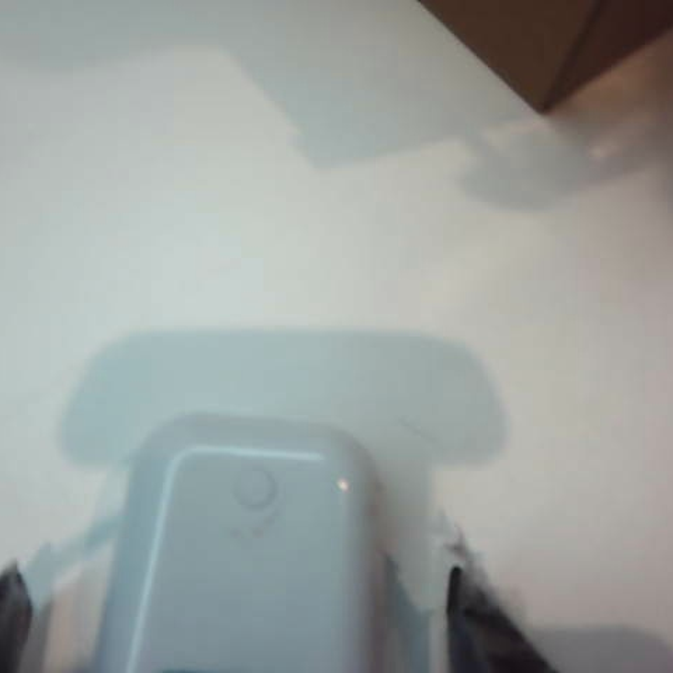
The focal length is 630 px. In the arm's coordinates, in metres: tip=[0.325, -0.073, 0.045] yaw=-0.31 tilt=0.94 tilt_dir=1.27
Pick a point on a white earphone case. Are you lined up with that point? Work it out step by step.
White earphone case: at (243, 562)
Going straight down, the gripper lands at: (235, 593)
Gap right in the image ≈ 0.001 m
Gap up in the image ≈ 0.003 m
Image right, in the arm's axes = (cos(yaw), sin(yaw)) = (cos(-0.31), sin(-0.31)) = (0.952, -0.305)
Image up, in the arm's axes = (-sin(yaw), cos(yaw)) = (0.305, 0.952)
Move = gap right × image right + gap up × image up = 0.001 × (0.952, -0.305) + 0.003 × (0.305, 0.952) = (0.002, 0.003) m
Goal = tip + move = (0.325, -0.073) + (0.002, 0.003) = (0.327, -0.070) m
Length of the move = √(0.002² + 0.003²) = 0.004 m
Lined up (within 0.02 m)? 0.004 < 0.02, so yes
